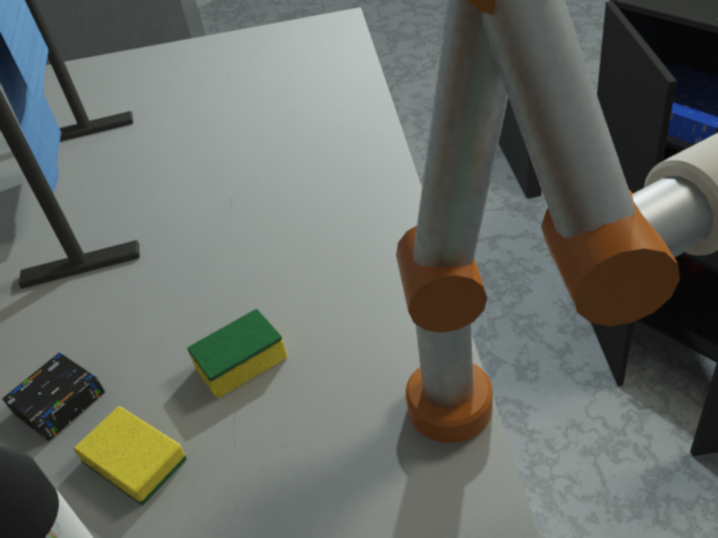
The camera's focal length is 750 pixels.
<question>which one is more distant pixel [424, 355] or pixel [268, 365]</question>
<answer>pixel [268, 365]</answer>
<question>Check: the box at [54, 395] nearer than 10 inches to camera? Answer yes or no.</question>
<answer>no</answer>
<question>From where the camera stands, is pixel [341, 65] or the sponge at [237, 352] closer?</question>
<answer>sponge at [237, 352]</answer>
